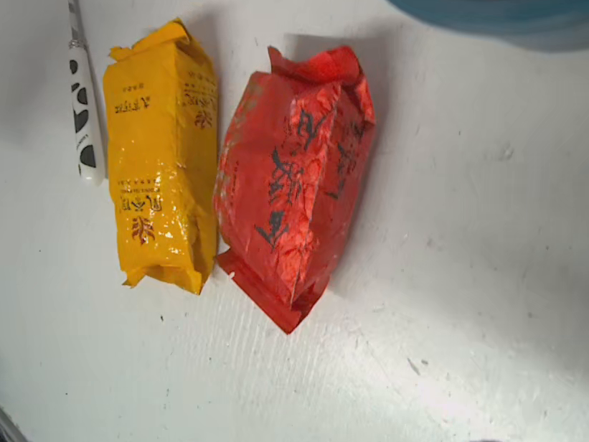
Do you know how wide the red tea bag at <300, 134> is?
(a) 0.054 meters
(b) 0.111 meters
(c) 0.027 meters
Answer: (a) 0.054 meters
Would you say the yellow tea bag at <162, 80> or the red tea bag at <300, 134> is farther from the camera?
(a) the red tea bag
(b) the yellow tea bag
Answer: (b) the yellow tea bag
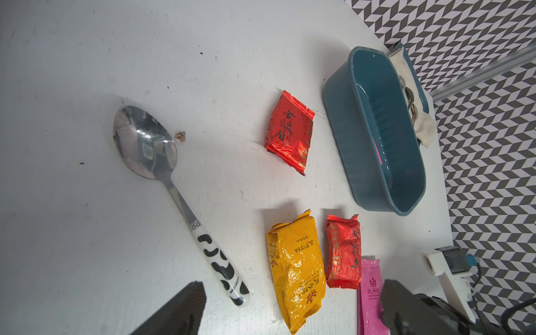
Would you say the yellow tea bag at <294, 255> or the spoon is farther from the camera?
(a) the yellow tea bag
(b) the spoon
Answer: (a) the yellow tea bag
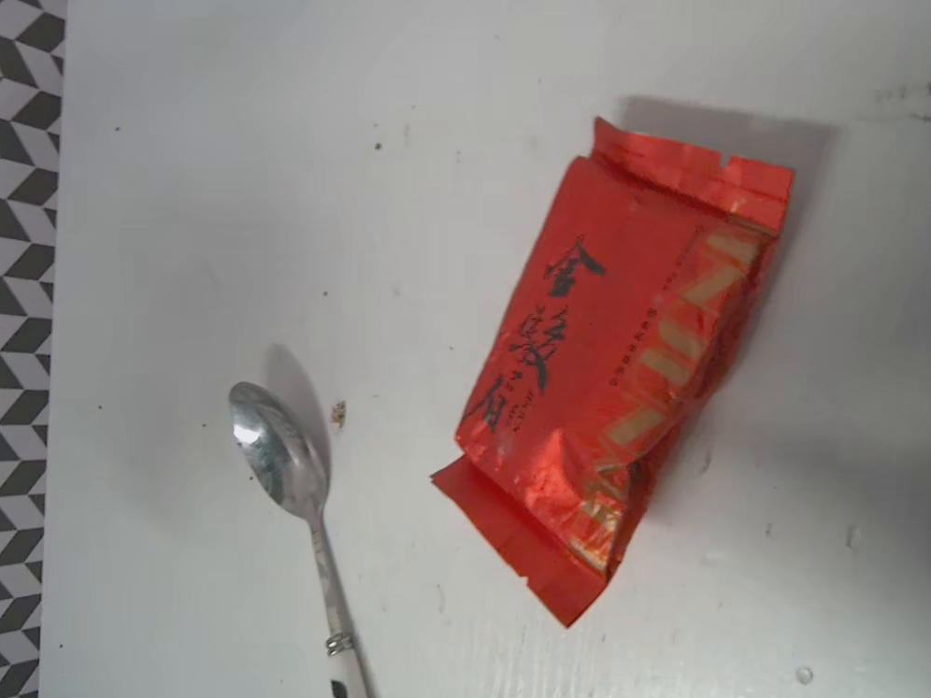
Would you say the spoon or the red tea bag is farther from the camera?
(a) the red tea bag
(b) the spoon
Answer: (b) the spoon
